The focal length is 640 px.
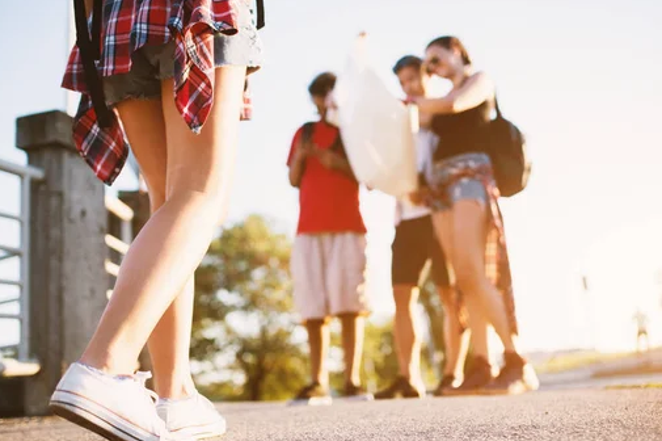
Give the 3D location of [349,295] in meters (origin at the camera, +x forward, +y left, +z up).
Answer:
(4.53, -0.13, -0.54)

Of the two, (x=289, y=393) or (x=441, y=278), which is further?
(x=289, y=393)

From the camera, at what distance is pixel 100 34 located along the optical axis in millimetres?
1705

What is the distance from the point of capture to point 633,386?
342cm

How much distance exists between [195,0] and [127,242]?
146 inches

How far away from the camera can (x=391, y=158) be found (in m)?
4.30

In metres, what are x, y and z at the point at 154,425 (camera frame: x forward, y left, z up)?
(1.31, 0.37, -0.42)

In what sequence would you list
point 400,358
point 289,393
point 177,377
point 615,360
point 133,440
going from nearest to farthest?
point 133,440, point 177,377, point 400,358, point 615,360, point 289,393

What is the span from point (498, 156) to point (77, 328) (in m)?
2.73

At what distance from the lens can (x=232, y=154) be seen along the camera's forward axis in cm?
160

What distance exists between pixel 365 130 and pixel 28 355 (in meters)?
2.52

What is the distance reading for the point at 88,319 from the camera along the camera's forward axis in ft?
12.9

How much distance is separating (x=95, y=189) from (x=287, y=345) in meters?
28.5

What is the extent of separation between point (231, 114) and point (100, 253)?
283 cm

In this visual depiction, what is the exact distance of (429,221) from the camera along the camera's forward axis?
449 cm

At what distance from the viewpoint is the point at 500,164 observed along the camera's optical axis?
3.80 m

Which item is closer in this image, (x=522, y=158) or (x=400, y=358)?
(x=522, y=158)

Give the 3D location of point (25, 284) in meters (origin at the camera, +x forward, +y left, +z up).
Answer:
(3.76, 1.80, -0.38)

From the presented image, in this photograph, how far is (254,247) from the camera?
1326 inches

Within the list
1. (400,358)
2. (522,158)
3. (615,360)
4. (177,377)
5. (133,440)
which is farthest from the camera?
(615,360)

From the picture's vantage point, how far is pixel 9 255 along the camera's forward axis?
3.86 meters

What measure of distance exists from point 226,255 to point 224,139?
1290 inches
